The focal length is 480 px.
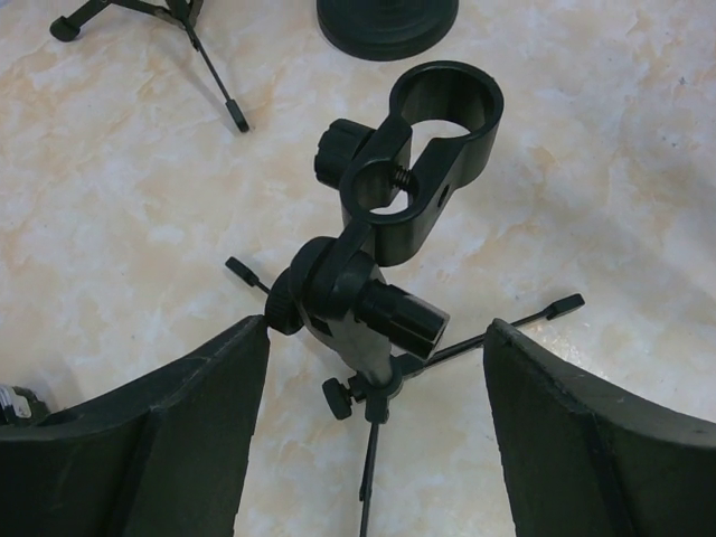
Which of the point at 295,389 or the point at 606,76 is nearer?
the point at 295,389

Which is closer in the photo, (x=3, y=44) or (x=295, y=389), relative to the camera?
(x=295, y=389)

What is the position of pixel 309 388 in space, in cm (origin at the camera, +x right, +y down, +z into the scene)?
(-2.8, 7.1, 28.5)

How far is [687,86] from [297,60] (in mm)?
281

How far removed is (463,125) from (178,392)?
0.103 meters

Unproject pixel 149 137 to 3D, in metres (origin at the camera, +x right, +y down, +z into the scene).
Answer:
(-0.154, -0.097, 0.361)

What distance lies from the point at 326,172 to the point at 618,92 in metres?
0.302

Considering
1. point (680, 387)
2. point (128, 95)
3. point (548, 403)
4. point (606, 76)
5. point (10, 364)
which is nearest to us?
point (548, 403)

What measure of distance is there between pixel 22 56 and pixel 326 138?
416 mm

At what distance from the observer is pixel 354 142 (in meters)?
0.116

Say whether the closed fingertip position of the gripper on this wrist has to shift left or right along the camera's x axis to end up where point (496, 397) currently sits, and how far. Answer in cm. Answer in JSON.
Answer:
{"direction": "right", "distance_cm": 3.3}

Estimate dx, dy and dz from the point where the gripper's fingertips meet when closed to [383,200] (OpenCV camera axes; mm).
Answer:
(2, -36, -29)

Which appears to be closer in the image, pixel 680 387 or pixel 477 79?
pixel 477 79

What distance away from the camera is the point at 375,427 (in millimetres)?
255

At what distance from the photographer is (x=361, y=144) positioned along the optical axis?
4.56 inches

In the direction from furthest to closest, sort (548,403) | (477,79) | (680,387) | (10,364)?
1. (10,364)
2. (680,387)
3. (477,79)
4. (548,403)

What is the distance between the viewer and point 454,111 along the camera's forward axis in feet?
0.451

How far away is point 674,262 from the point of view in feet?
0.939

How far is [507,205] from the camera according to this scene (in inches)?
12.24

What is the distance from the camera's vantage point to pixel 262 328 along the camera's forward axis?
0.141 meters

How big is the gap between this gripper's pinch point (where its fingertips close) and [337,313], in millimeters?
49

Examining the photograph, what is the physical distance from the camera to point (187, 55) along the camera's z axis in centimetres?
38.4

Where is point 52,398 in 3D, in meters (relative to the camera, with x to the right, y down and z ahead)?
(-0.188, 0.080, 0.300)

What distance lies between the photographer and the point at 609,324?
10.96 inches

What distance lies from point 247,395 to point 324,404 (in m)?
0.162

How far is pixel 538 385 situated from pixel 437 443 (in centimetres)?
18.8

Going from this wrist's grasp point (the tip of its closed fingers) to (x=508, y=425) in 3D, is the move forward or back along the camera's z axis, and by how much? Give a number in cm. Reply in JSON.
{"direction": "back", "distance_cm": 3.1}
